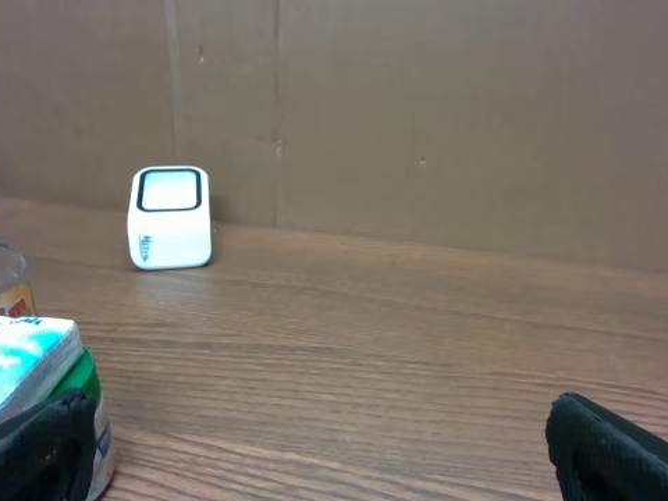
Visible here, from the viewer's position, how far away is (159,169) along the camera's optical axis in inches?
22.18

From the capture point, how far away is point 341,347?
1.348 feet

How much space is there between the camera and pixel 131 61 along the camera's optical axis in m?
0.59

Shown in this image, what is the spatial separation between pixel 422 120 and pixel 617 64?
0.715 ft

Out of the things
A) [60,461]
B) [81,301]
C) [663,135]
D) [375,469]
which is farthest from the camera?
[663,135]

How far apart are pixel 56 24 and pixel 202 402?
0.55m

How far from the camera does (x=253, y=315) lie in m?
0.45

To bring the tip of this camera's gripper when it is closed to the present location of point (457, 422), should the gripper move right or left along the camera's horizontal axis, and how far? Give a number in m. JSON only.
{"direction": "right", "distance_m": 0.093}

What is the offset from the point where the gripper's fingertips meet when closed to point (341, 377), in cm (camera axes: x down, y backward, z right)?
(7.1, -27.9, 0.7)

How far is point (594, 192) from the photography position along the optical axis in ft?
1.83

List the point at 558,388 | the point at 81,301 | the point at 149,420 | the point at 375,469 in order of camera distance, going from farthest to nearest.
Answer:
the point at 81,301, the point at 558,388, the point at 149,420, the point at 375,469

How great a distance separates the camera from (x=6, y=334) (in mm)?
229

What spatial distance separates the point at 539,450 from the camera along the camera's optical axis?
317 mm

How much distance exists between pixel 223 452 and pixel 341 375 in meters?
0.12

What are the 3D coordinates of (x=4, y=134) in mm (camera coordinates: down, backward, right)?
(-175, -672, -496)

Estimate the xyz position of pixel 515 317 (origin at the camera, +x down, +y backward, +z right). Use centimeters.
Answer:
(7.0, -46.7, 18.8)

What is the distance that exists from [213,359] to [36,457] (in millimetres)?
319

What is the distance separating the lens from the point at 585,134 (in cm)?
53.0

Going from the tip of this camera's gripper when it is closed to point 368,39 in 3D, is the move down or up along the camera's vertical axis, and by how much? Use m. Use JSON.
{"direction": "up", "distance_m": 0.283}

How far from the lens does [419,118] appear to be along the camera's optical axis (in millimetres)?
557

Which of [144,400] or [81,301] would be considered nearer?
[144,400]

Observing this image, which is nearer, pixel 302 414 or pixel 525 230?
pixel 302 414

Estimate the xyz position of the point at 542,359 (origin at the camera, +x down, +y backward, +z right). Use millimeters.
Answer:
(99, -407, 188)

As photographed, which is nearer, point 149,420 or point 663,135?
point 149,420

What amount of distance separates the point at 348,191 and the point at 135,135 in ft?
1.02

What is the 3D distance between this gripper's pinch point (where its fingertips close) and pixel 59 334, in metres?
0.20

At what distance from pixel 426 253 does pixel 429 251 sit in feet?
0.04
